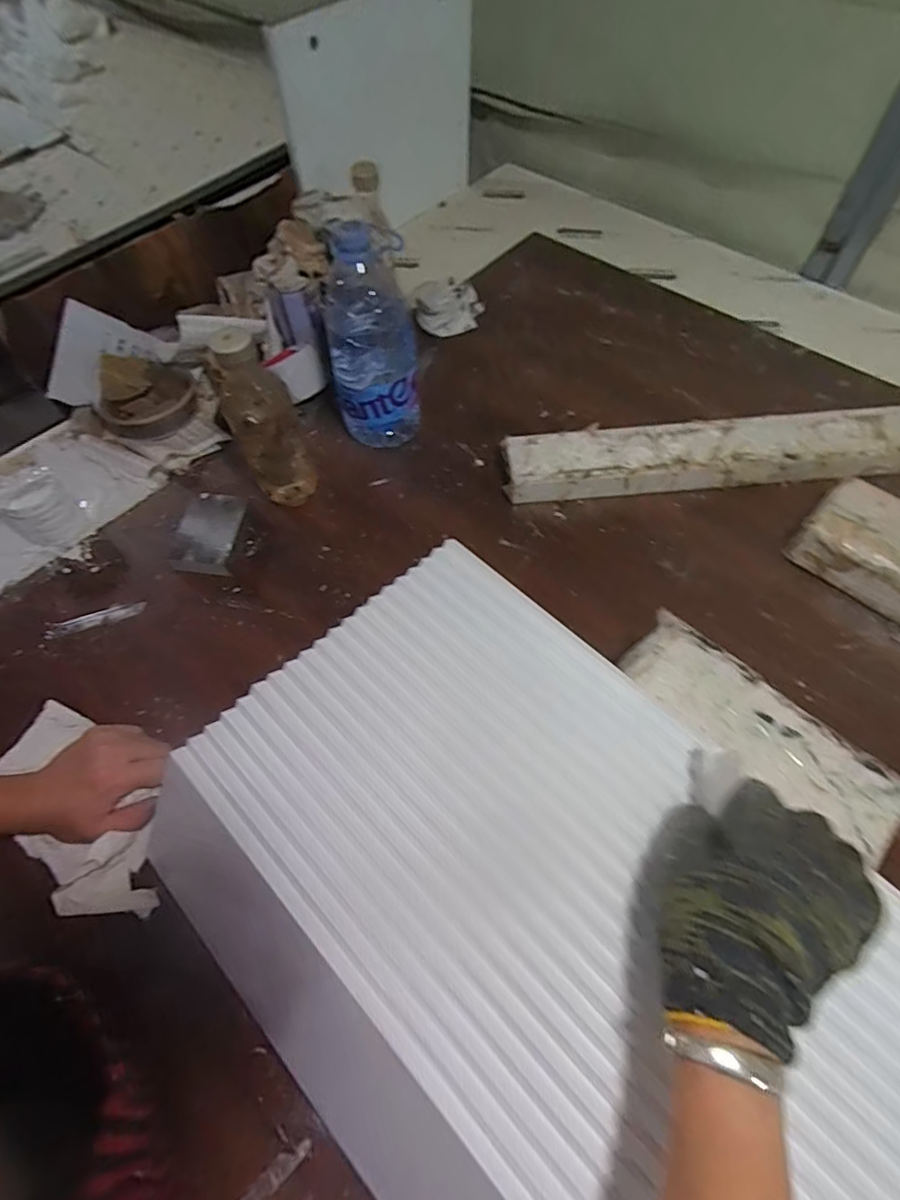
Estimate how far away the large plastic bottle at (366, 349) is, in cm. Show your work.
Opposite edges: (354, 221), (384, 447)
True size: about 27.4 cm
Size in pixels = sqrt((384 - 354)^2 + (447 - 221)^2) = 228 px
Focal length: about 550 px
Depth = focal length * true size / size in pixels = 550 * 27.4 / 228 = 66.1 cm
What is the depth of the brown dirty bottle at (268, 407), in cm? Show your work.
Opposite edges: (219, 333), (304, 503)
True size: about 21.7 cm
Size in pixels = sqrt((304 - 219)^2 + (503 - 333)^2) = 190 px
Depth = focal length * true size / size in pixels = 550 * 21.7 / 190 = 62.8 cm
